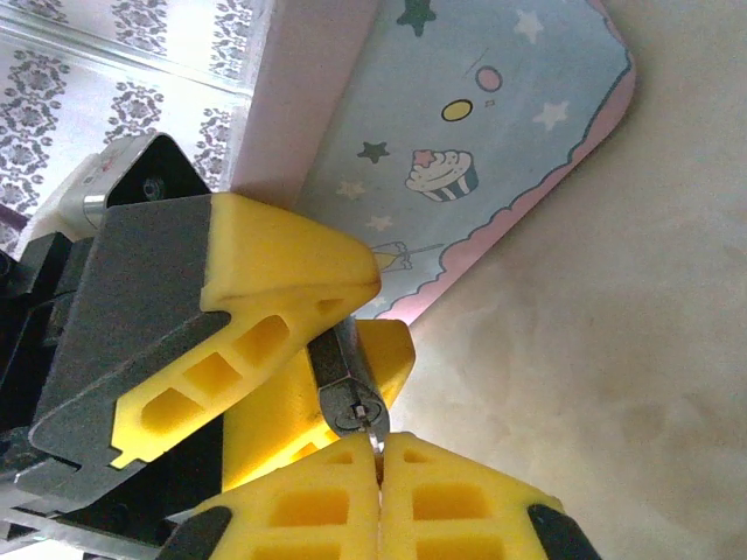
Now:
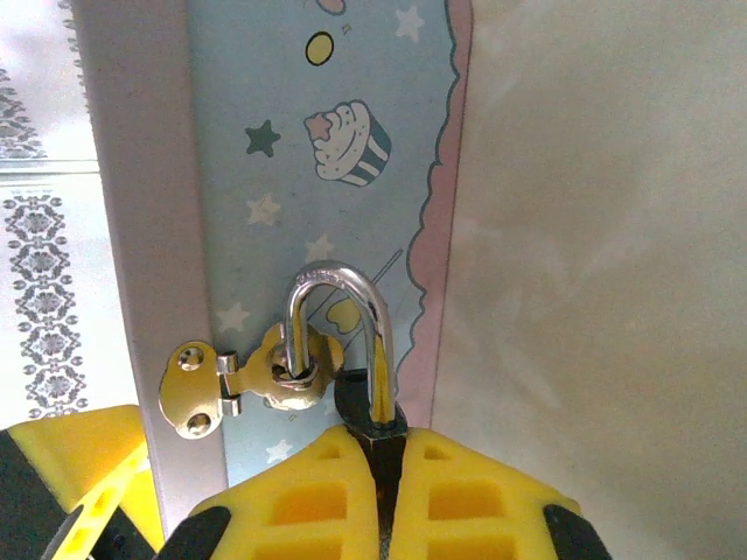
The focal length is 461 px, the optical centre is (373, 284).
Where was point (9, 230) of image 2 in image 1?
[114, 108]
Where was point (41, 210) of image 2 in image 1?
[145, 100]
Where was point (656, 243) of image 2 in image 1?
out of view
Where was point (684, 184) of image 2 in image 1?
out of view
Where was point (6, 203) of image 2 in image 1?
[119, 85]
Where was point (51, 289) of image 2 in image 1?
hidden
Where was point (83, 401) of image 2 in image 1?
hidden
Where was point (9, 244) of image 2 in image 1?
[110, 119]
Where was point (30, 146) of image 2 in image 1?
[157, 41]
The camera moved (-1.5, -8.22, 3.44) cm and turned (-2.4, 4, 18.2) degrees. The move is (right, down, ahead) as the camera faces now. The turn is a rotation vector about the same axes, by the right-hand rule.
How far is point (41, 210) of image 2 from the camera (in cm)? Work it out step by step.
Same point in image 1: (145, 100)
Lens distortion: small
With the camera's turn undone = (145, 100) rotated by (2.4, -4, -18.2) degrees = (47, 160)
Shift in y = 160 - 210 = -50 px
Pixels from centre = 160 - 284 = -124 px
Depth = (focal length * move down - pixels from centre * move ahead) / shift = (461 * (-8.22) - (-124) * 3.44) / (-50) = (-3789.42 - (-426.56)) / (-50) = -3362.86 / (-50) = 67.3 cm
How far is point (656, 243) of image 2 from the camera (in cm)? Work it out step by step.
Same point in image 1: out of view, so can't triangulate
Depth by eye ~ 7.0 cm
